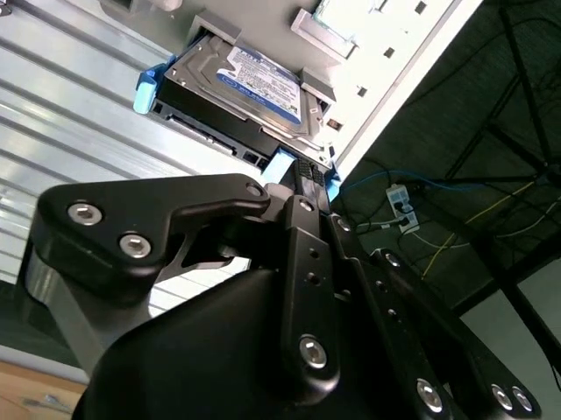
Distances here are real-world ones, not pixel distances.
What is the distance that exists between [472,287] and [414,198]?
61.6 cm

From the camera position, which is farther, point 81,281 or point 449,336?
point 449,336

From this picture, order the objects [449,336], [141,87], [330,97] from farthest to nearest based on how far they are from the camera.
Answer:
[330,97]
[141,87]
[449,336]

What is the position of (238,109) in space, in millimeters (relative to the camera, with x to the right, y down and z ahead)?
(-22, -52, 184)

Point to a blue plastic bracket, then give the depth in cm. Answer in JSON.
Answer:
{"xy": [145, 88], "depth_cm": 16.2}

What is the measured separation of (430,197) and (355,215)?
296 mm

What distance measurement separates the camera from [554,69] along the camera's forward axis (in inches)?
42.50

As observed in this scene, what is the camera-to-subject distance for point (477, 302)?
1606 mm

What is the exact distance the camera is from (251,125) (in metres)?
0.183

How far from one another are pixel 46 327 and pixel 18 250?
0.471 meters

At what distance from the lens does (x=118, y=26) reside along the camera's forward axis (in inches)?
11.67

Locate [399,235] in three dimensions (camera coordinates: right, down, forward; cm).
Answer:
(50.0, 11.5, 144.6)

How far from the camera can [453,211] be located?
4.478 ft

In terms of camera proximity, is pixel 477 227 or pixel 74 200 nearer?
pixel 74 200

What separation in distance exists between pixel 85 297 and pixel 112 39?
30.7 centimetres

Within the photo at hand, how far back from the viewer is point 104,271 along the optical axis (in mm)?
66

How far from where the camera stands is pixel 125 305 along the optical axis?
0.071 metres

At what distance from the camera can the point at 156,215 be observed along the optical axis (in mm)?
82
